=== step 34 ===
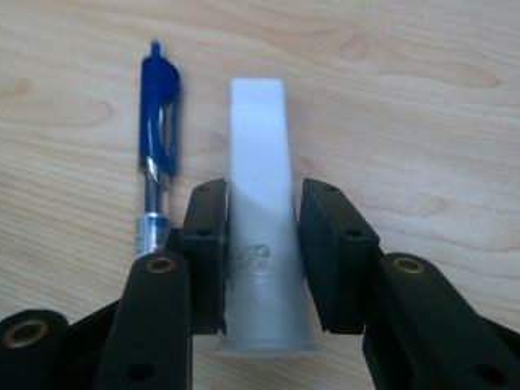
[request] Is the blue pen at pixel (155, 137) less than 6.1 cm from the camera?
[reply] no
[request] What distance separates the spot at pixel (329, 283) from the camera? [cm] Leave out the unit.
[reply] 8.0
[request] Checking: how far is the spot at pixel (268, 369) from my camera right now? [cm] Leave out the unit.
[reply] 11.5
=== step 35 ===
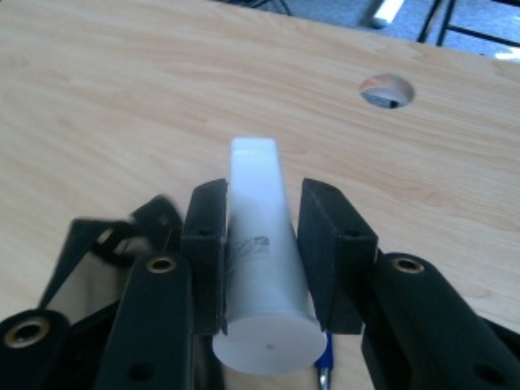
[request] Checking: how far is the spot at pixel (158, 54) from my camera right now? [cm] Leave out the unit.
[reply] 39.2
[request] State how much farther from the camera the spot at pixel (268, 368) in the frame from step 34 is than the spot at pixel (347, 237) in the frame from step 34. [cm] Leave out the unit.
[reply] 4.1
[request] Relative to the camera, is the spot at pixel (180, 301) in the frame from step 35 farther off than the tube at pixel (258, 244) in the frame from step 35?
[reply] no
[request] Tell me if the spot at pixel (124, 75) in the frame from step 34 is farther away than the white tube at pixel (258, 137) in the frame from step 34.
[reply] yes
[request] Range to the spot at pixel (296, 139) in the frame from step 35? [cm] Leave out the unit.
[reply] 31.6
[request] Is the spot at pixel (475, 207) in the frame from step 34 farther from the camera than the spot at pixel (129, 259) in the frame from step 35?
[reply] no
